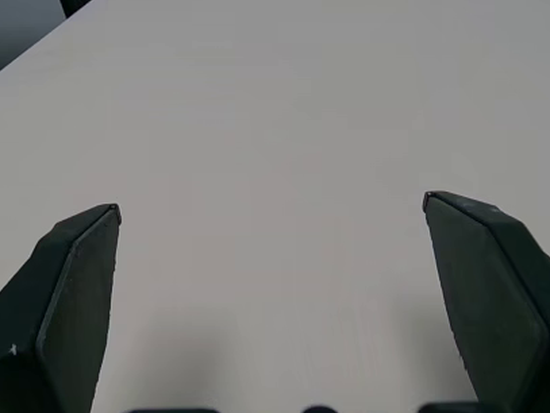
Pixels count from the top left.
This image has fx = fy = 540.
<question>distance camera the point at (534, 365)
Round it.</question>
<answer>8 cm</answer>
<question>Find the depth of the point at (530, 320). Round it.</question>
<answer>8 cm</answer>
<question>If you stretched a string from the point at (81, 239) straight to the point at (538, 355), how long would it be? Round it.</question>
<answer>8 cm</answer>
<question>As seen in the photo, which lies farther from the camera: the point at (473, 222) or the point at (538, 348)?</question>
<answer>the point at (473, 222)</answer>
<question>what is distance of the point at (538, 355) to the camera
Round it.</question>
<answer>8 cm</answer>
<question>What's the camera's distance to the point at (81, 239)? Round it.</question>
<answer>10 cm</answer>
